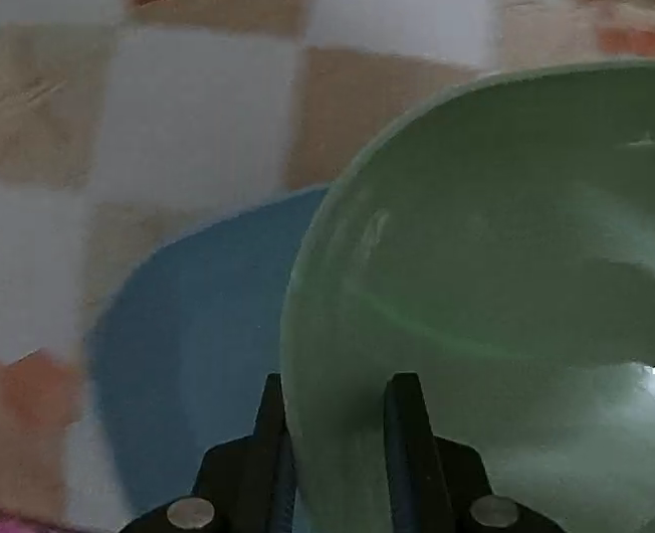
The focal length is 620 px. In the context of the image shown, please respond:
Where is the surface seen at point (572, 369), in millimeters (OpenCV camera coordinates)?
(55, 24, 132)

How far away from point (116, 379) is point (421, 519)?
12.8cm

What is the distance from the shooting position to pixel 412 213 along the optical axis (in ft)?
0.394

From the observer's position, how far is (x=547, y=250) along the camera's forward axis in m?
0.126

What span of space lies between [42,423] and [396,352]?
133 millimetres

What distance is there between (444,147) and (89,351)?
0.450ft

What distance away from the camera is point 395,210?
0.119 m

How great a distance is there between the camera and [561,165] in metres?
0.119

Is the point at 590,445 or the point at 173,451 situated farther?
the point at 173,451

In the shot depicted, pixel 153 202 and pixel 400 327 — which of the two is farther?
pixel 153 202

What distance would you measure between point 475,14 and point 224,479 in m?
0.179

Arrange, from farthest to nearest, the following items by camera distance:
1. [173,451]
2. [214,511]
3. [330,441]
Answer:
[173,451]
[330,441]
[214,511]

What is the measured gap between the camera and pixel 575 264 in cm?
12.8

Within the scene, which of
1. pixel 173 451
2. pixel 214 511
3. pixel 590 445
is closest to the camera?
pixel 214 511

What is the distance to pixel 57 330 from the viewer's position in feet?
0.633

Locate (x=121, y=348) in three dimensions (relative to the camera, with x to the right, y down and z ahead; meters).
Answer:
(-0.062, 0.025, 0.178)

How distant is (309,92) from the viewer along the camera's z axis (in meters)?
0.200

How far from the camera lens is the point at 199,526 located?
0.243 feet

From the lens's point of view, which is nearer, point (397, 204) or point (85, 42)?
point (397, 204)

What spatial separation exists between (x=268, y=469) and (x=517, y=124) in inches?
3.01

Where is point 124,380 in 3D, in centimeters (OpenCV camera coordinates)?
(-6.1, 3.5, 17.8)

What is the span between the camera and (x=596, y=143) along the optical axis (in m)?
0.116

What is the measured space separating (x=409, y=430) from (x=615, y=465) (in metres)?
0.075
